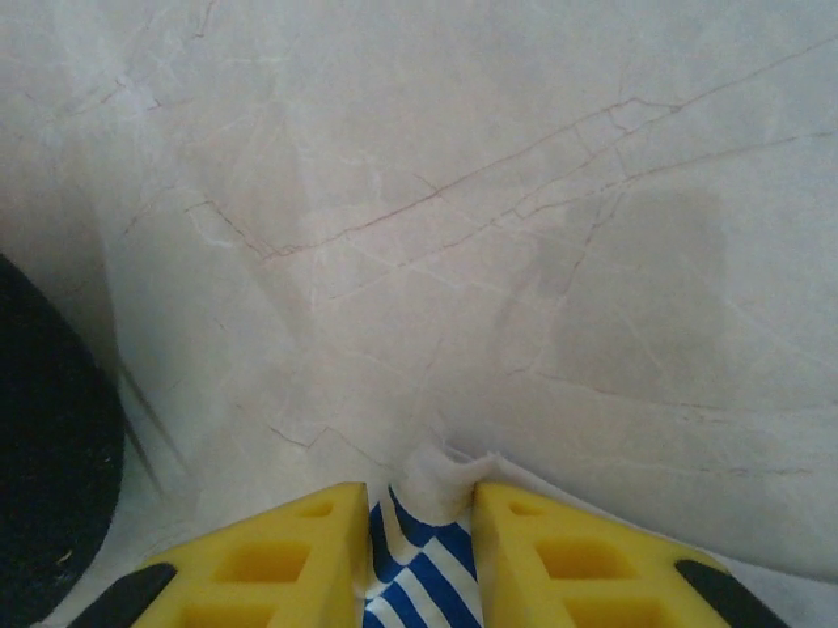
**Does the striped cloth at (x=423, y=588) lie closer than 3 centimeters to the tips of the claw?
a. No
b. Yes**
b

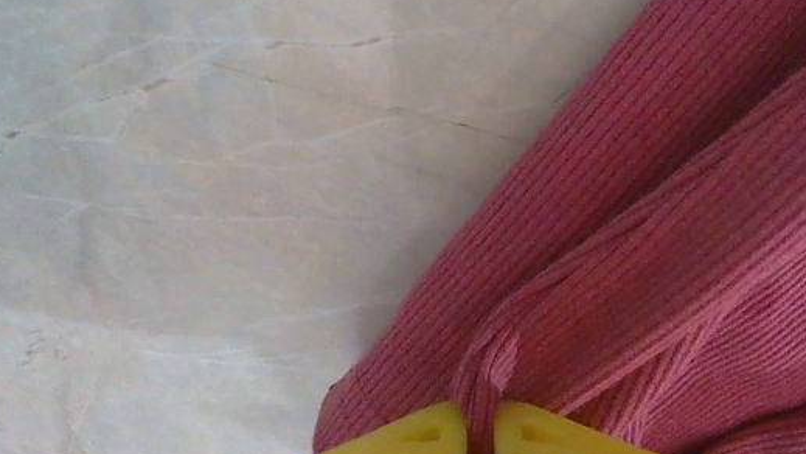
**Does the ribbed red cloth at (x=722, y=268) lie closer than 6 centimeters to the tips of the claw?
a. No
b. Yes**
b

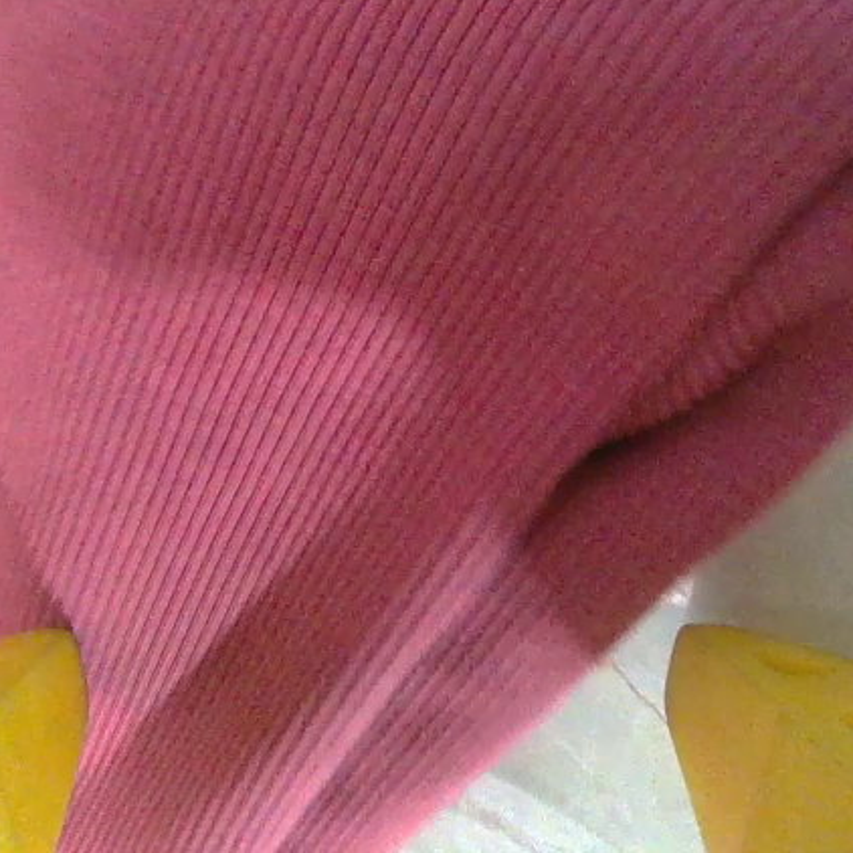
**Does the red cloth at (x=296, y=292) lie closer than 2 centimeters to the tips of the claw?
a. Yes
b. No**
b

